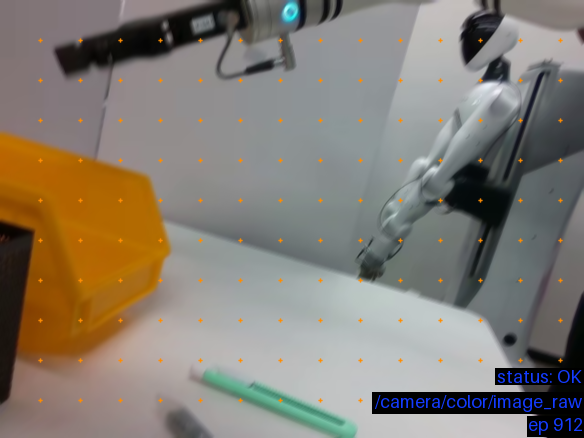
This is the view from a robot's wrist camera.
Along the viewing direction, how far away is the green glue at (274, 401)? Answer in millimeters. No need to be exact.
~398 mm

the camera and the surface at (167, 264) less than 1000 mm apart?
Yes

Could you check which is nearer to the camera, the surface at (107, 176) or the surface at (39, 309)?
The surface at (39, 309)

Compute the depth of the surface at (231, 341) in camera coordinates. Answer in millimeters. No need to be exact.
~494 mm

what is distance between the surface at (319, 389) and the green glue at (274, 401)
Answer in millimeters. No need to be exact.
~63 mm

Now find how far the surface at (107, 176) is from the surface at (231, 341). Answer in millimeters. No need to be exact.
~180 mm

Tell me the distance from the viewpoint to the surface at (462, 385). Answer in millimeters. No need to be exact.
~527 mm

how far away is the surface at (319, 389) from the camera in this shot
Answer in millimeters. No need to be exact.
~450 mm

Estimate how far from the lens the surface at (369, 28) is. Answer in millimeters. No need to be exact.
~749 mm

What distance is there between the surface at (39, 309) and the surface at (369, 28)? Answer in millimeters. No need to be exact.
~561 mm

